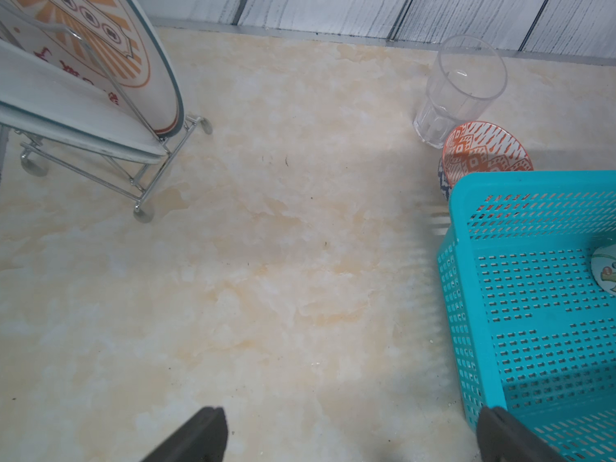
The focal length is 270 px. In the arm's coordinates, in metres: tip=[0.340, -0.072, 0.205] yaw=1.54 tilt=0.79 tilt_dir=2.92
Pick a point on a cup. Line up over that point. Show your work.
Cup: pixel (452, 107)
Spot straight below the gripper: (306, 369)
Offset right in the picture ≈ 0.147 m
Offset up in the picture ≈ 0.260 m
Picture right, in the arm's axes = (cos(yaw), sin(yaw)) = (cos(1.54), sin(1.54)) = (0.031, 1.000)
Picture up, in the arm's axes = (-sin(yaw), cos(yaw)) = (-1.000, 0.031)
Move = offset right × picture right + offset up × picture up = 0.147 × (0.031, 1.000) + 0.260 × (-1.000, 0.031) = (-0.255, 0.155) m
Target = tip + move = (0.340, -0.072) + (-0.255, 0.155) = (0.085, 0.083) m
Length of the move = √((-0.255)² + 0.155²) = 0.298 m
Lined up to begin with (within 0.02 m)? 0.298 ≥ 0.02, so no
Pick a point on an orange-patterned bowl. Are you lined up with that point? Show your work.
Orange-patterned bowl: pixel (479, 147)
Spot straight below the gripper: (306, 369)
Offset right in the picture ≈ 0.197 m
Offset up in the picture ≈ 0.237 m
Picture right, in the arm's axes = (cos(yaw), sin(yaw)) = (cos(1.54), sin(1.54)) = (0.031, 1.000)
Picture up, in the arm's axes = (-sin(yaw), cos(yaw)) = (-1.000, 0.031)
Move = offset right × picture right + offset up × picture up = 0.197 × (0.031, 1.000) + 0.237 × (-1.000, 0.031) = (-0.231, 0.204) m
Target = tip + move = (0.340, -0.072) + (-0.231, 0.204) = (0.109, 0.132) m
Length of the move = √((-0.231)² + 0.204²) = 0.308 m
Lined up (within 0.02 m)? 0.308 ≥ 0.02, so no
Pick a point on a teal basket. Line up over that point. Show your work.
Teal basket: pixel (605, 369)
Spot straight below the gripper: (306, 369)
Offset right in the picture ≈ 0.363 m
Offset up in the picture ≈ -0.005 m
Picture right, in the arm's axes = (cos(yaw), sin(yaw)) = (cos(1.54), sin(1.54)) = (0.031, 1.000)
Picture up, in the arm's axes = (-sin(yaw), cos(yaw)) = (-1.000, 0.031)
Move = offset right × picture right + offset up × picture up = 0.363 × (0.031, 1.000) + (-0.005) × (-1.000, 0.031) = (0.016, 0.363) m
Target = tip + move = (0.340, -0.072) + (0.016, 0.363) = (0.356, 0.291) m
Length of the move = √(0.016² + 0.363²) = 0.363 m
Lined up to begin with (within 0.02 m)? 0.363 ≥ 0.02, so no
